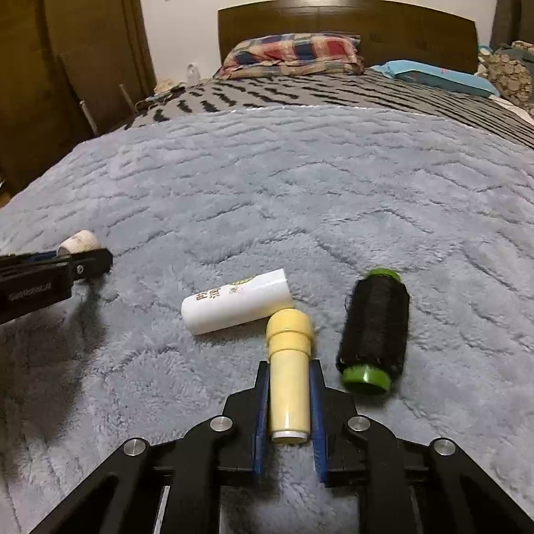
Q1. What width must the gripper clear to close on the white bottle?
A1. 19 millimeters

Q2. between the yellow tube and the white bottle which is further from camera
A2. the white bottle

